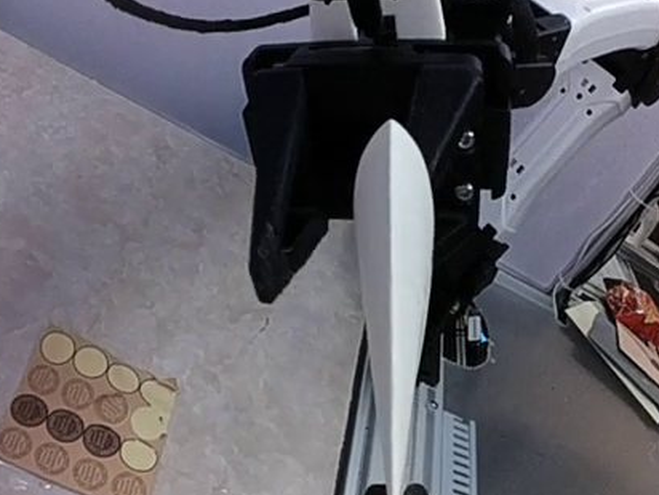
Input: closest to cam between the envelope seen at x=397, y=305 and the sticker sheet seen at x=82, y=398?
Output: the envelope
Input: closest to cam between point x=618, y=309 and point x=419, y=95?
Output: point x=419, y=95
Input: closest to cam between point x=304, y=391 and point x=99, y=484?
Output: point x=99, y=484
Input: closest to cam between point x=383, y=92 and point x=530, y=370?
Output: point x=383, y=92
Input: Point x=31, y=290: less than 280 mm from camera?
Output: no
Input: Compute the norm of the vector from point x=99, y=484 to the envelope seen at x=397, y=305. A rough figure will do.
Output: 327 mm
